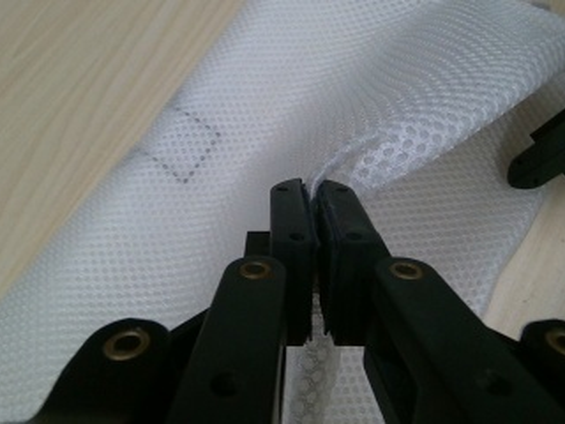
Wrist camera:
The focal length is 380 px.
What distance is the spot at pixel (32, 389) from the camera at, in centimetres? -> About 16.2cm from the camera.
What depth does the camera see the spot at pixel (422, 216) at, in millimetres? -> About 181mm.
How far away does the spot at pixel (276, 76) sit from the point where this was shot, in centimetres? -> I'd estimate 20.7cm.
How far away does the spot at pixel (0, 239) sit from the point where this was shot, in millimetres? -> About 209mm from the camera.
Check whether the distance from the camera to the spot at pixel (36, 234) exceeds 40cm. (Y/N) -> N
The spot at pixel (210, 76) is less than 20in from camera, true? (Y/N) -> Y
